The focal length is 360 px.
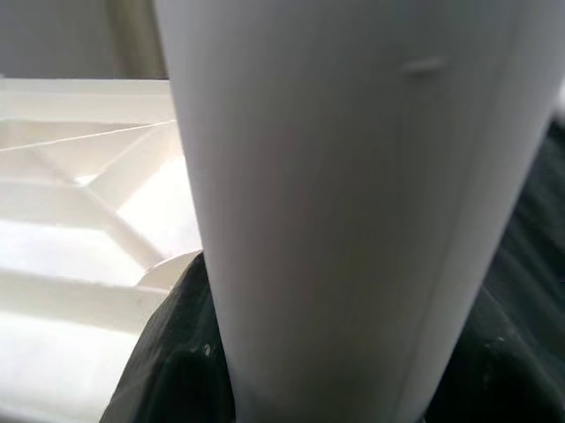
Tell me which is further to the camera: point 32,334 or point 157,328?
point 32,334

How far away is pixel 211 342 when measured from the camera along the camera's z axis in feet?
0.189

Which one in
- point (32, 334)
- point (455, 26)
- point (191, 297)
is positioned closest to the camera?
point (455, 26)

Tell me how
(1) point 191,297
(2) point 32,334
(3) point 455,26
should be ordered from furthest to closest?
(2) point 32,334
(1) point 191,297
(3) point 455,26

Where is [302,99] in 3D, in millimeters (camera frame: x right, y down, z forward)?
(3, -14, 45)

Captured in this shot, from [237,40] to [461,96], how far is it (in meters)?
0.029

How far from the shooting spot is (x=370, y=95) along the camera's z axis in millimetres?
44

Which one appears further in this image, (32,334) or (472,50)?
(32,334)

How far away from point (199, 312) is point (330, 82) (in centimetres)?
4.3

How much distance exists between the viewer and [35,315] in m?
0.172

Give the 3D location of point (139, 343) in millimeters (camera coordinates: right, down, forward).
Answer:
(-25, 24, 63)

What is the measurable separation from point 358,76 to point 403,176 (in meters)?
0.015

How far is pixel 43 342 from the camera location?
0.526 feet

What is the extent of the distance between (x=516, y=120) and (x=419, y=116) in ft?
0.058

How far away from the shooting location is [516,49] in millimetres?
45

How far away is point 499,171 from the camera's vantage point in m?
0.055

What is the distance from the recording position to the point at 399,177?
49 mm

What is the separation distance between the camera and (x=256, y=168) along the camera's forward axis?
0.052 meters

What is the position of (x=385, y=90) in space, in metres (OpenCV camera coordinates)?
(0.013, -0.014, 0.044)

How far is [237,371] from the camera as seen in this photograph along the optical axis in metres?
0.060

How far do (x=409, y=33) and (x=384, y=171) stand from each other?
0.055 ft
